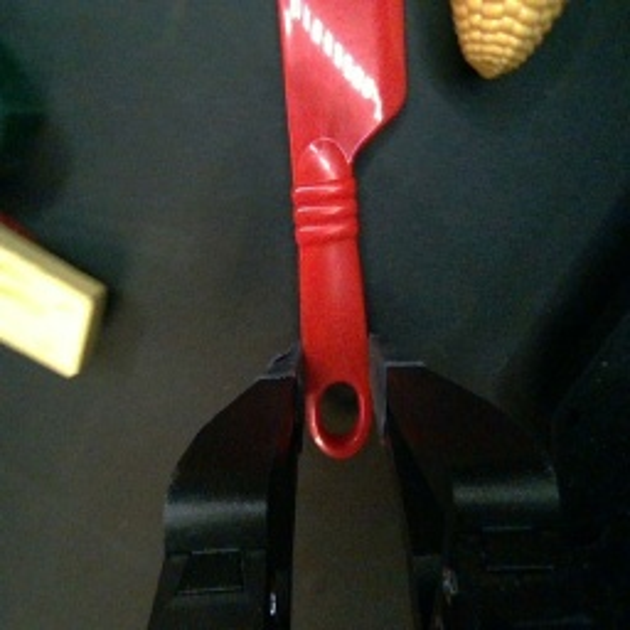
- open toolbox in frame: No.
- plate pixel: Not in the image.
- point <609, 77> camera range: 4 inches.
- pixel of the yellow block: <38, 326>
